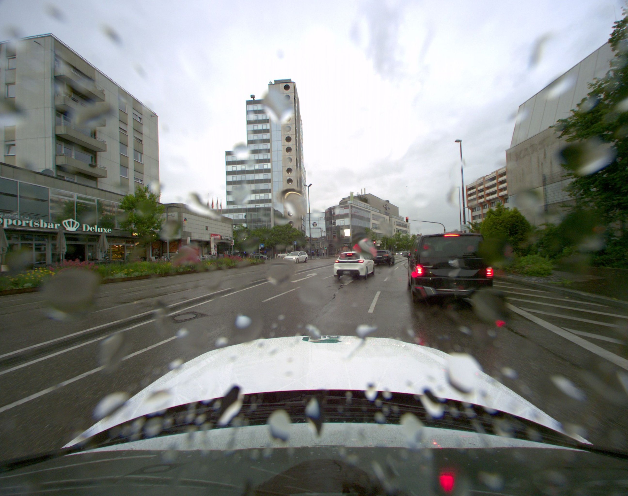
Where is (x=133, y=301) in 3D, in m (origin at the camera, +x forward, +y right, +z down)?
(7.67, -6.02, 1.76)

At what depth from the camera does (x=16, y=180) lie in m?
17.3

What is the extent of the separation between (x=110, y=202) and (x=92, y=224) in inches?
130

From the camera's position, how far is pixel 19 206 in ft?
57.2

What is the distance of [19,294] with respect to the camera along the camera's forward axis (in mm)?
9257

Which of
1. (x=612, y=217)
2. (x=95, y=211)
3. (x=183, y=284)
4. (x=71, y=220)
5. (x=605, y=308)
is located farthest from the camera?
(x=95, y=211)

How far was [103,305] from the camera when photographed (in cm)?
708

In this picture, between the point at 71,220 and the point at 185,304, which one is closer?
the point at 185,304

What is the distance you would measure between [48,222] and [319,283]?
23.7m

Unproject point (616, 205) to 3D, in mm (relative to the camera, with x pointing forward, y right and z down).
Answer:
(12417, 15760, -2144)

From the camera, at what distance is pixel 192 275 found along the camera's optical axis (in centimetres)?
1634

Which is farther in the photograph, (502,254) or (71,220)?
(71,220)

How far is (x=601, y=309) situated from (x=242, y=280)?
12836 mm

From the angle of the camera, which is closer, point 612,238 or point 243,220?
point 612,238

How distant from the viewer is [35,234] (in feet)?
60.4

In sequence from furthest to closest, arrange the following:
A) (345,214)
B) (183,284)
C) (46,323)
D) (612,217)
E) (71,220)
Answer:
(345,214) → (71,220) → (612,217) → (183,284) → (46,323)

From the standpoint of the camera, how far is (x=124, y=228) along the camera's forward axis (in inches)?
907

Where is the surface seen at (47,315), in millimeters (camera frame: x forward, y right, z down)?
(6082, -7025, 1751)

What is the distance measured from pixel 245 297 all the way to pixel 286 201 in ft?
235

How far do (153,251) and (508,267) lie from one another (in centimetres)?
3897

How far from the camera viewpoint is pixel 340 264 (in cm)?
1183

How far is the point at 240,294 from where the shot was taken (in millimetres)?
8382

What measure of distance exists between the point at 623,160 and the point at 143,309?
66.2ft
